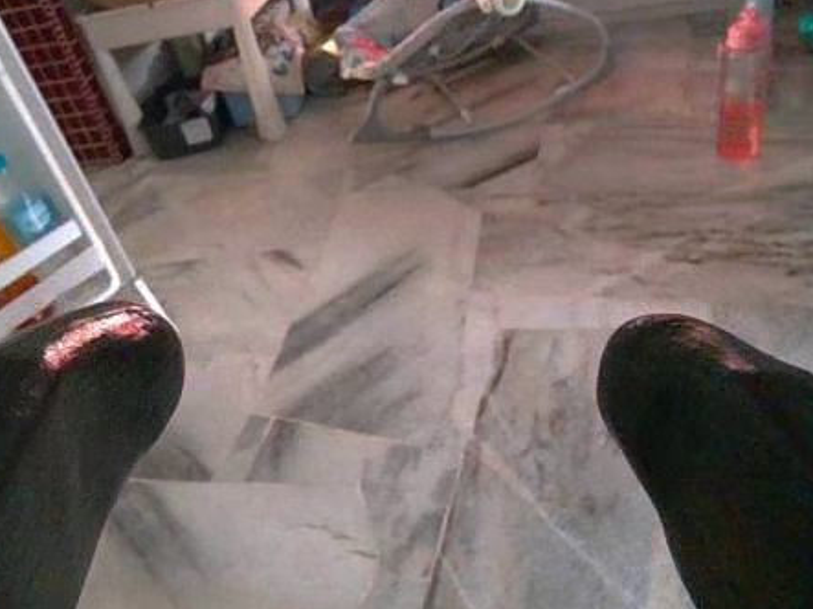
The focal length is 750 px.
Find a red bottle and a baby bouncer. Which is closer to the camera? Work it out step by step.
Red bottle: pixel (746, 50), depth ≈ 127.6 cm
Baby bouncer: pixel (465, 8), depth ≈ 160.3 cm
Compare the depths: 127.6 < 160.3
Closer: red bottle
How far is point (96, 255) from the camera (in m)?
1.011
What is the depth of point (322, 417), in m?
1.149
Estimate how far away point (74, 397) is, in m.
0.076
